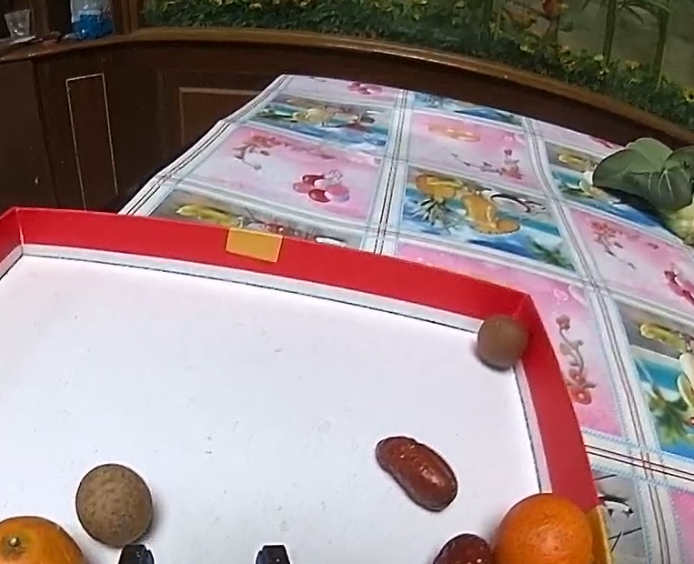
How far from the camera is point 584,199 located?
1.637ft

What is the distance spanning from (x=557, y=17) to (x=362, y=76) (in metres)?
0.536

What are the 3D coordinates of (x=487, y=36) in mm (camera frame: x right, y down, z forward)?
(376, -621, 1291)

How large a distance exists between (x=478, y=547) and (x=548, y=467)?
0.209ft

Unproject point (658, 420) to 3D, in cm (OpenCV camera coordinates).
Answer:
(16.3, 5.8, 25.1)

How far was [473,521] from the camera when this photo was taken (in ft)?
0.576

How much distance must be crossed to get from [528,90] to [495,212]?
976 mm

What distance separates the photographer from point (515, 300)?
266mm

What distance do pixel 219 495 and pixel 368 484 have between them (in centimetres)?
5.1

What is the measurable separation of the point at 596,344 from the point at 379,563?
0.654 ft

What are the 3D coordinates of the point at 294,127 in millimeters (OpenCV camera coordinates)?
(-42, -143, 507)

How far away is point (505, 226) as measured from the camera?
0.401m

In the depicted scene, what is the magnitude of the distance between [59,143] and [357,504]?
143.9cm

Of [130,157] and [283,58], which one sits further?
[130,157]

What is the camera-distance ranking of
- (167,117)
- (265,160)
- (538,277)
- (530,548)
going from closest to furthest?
(530,548) < (538,277) < (265,160) < (167,117)

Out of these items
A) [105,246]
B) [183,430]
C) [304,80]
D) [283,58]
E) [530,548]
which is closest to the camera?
[530,548]

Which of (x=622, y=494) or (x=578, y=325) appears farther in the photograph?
(x=578, y=325)

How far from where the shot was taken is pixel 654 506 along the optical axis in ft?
0.666

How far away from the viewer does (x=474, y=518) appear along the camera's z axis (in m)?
0.176

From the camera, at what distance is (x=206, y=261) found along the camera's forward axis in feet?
0.865

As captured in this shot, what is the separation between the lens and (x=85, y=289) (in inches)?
9.53

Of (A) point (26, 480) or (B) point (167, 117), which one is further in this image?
(B) point (167, 117)

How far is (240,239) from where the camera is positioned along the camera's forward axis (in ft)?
0.851
